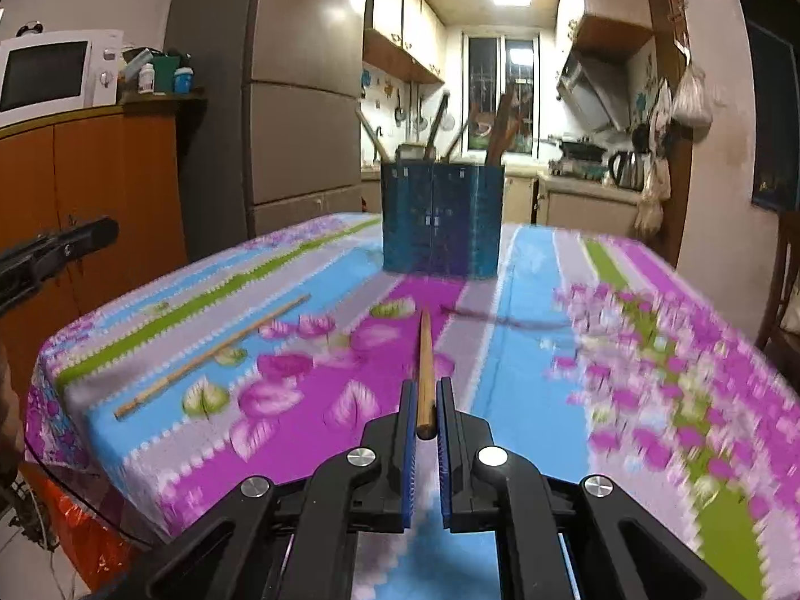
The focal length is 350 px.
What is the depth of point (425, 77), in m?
2.751
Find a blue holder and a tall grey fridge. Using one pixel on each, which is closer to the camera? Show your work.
Blue holder: at (442, 212), depth ≈ 38.4 cm
Tall grey fridge: at (266, 23), depth ≈ 65.4 cm
Comparison: 38.4 < 65.4
Closer to the camera: blue holder
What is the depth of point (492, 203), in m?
0.379
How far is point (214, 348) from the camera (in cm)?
25.4
